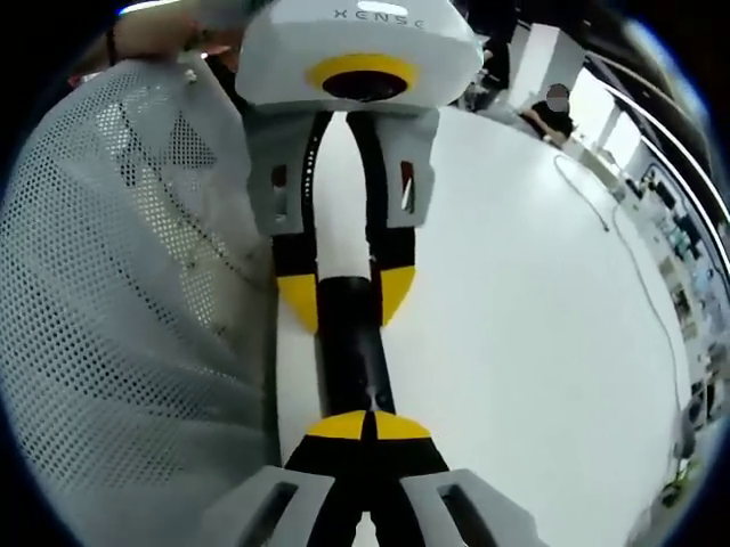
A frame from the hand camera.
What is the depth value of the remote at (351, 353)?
About 5.6 inches

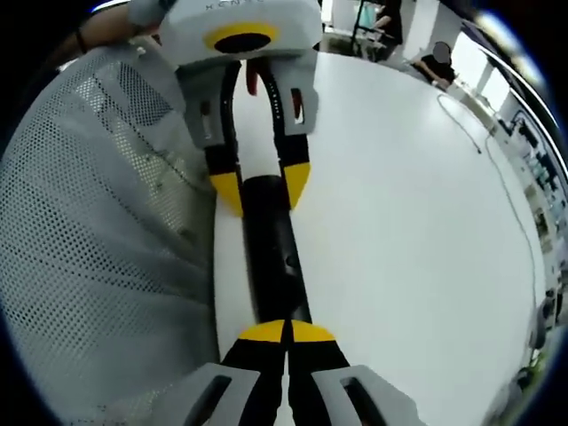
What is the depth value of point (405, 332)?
About 5.1 inches

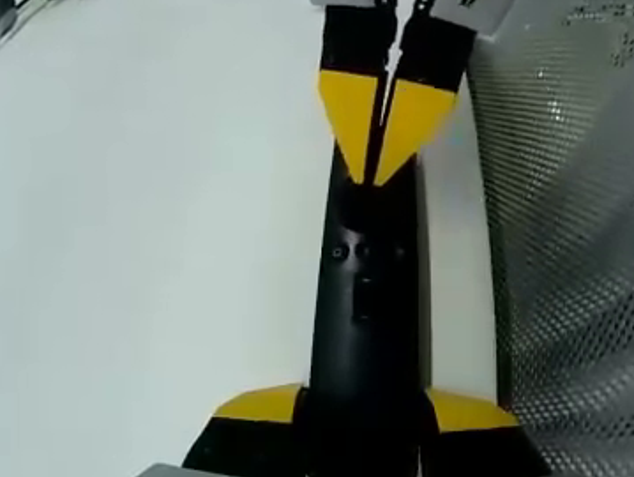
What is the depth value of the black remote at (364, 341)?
About 5.0 inches

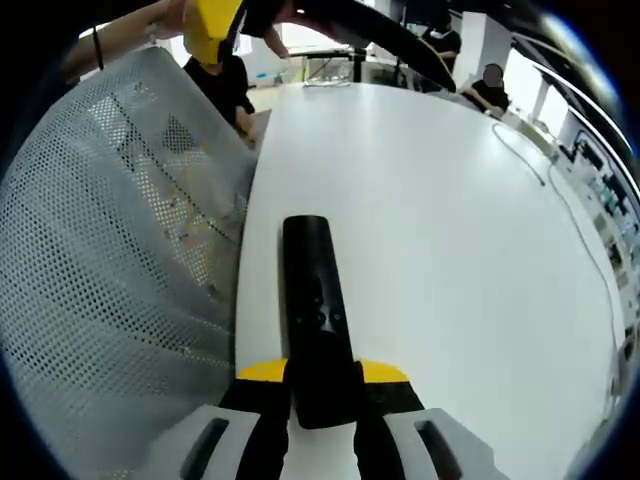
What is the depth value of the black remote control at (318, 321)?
About 4.7 inches

